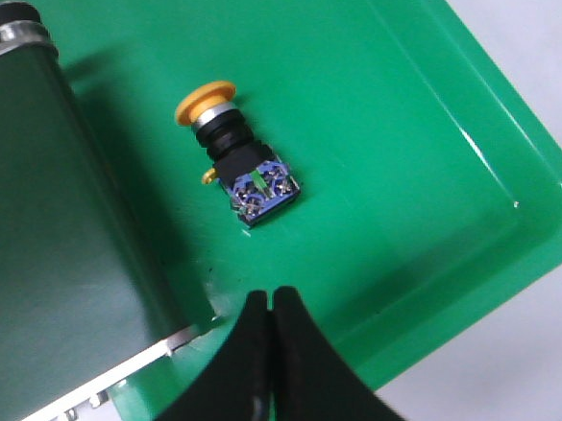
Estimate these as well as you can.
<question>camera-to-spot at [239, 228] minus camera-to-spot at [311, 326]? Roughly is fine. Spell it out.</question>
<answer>One hundred seventy-six millimetres.</answer>
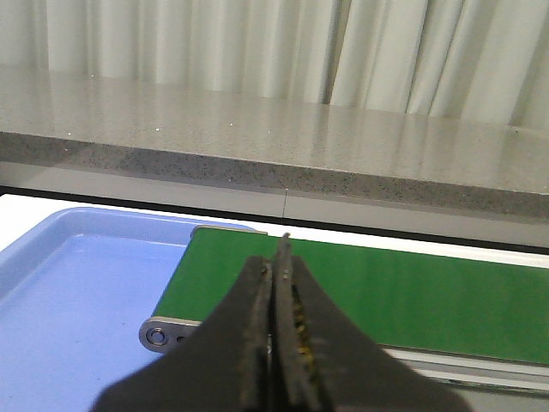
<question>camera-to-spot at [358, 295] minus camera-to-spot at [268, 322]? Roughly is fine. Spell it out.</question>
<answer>Two hundred sixty-three millimetres.</answer>
